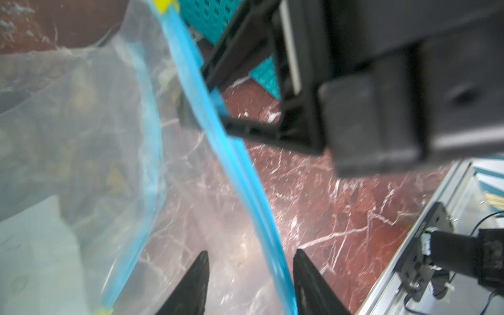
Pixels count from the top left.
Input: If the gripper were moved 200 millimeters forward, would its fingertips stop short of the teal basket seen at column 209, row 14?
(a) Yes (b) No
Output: b
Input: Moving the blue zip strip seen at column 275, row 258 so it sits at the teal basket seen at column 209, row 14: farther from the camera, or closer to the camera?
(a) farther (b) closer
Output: a
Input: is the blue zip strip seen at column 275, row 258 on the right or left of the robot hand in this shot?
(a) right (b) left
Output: a
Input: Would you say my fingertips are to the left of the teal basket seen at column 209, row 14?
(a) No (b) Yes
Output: a
